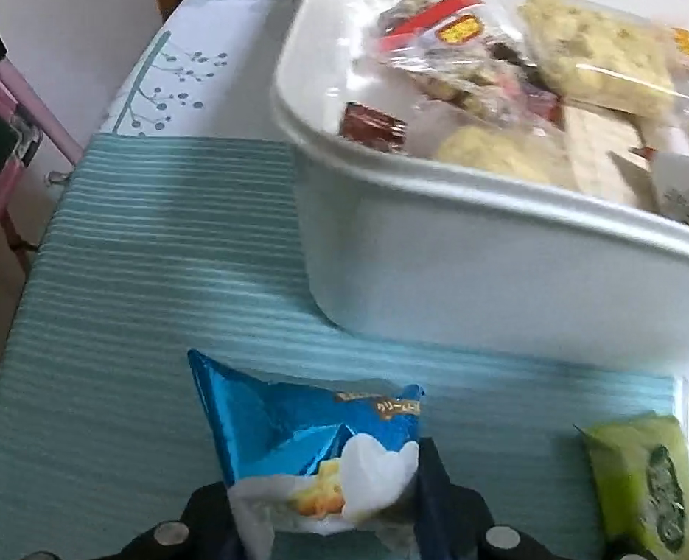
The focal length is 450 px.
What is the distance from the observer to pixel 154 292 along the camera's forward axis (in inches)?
5.83

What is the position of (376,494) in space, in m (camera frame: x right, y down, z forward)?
(0.007, 0.045, 0.089)

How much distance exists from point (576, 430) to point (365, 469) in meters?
0.09

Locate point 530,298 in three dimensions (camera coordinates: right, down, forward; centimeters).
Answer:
(4.5, 0.4, 10.2)

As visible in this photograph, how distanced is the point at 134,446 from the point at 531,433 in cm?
12.8

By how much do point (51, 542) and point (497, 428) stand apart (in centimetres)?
15.0

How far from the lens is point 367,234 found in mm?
88

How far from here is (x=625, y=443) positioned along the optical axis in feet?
0.39

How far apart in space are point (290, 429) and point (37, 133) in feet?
1.46

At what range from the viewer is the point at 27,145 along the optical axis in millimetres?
354

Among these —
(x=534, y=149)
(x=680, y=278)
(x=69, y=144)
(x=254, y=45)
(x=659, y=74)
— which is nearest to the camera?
(x=680, y=278)

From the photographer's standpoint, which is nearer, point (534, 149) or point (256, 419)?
point (256, 419)

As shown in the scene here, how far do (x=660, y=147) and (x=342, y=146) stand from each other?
0.22m

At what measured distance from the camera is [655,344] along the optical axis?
11.8 cm

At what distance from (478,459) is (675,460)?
0.228 feet

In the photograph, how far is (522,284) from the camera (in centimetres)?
9.6

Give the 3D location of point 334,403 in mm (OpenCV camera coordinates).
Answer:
(-2, 27, 98)

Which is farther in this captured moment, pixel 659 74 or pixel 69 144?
pixel 69 144

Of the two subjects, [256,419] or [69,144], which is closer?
[256,419]

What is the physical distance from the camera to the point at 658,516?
0.327 ft

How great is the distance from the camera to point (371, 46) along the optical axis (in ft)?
0.74

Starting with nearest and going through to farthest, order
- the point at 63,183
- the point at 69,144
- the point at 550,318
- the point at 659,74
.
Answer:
1. the point at 550,318
2. the point at 659,74
3. the point at 69,144
4. the point at 63,183

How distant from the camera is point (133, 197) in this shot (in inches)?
6.60
